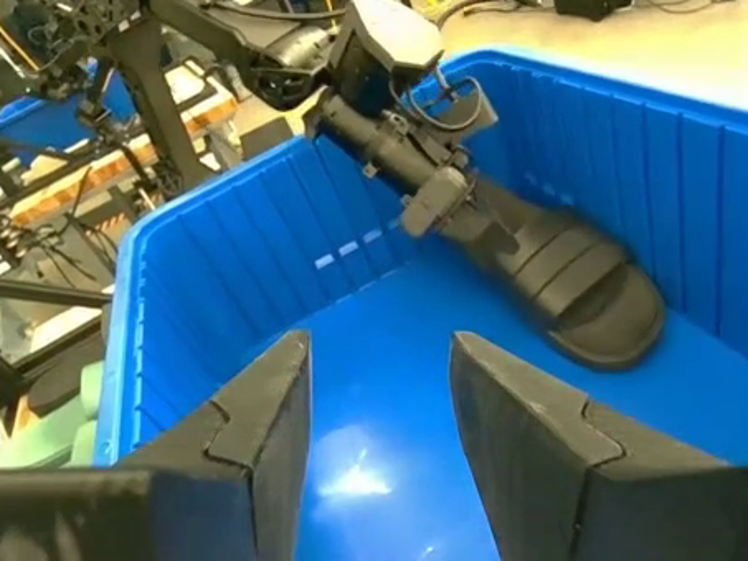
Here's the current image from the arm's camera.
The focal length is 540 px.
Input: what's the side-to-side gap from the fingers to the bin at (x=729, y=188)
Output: right: 22.8 cm
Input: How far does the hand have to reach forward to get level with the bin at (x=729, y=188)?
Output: approximately 22.9 cm
